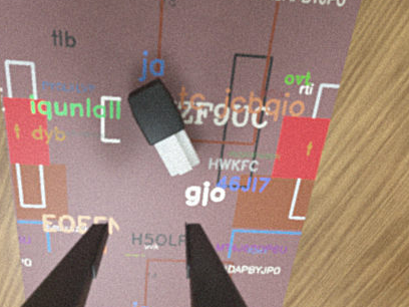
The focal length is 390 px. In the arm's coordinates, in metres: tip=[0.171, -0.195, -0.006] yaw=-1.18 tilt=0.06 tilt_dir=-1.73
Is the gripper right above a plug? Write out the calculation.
Plug: pixel (163, 125)
Going straight down, the gripper lands at: (147, 196)
Gap right in the picture ≈ 0.007 m
Gap up in the picture ≈ 0.033 m
Picture right, in the arm's axes = (cos(yaw), sin(yaw)) = (cos(-1.18), sin(-1.18)) = (0.381, -0.925)
Picture up, in the arm's axes = (-sin(yaw), cos(yaw)) = (0.925, 0.381)
Move = gap right × picture right + gap up × picture up = 0.007 × (0.381, -0.925) + 0.033 × (0.925, 0.381) = (0.033, 0.006) m
Target = tip + move = (0.171, -0.195) + (0.033, 0.006) = (0.204, -0.189) m
Length of the move = √(0.033² + 0.006²) = 0.034 m
Lined up (within 0.02 m)? 0.034 ≥ 0.02, so no
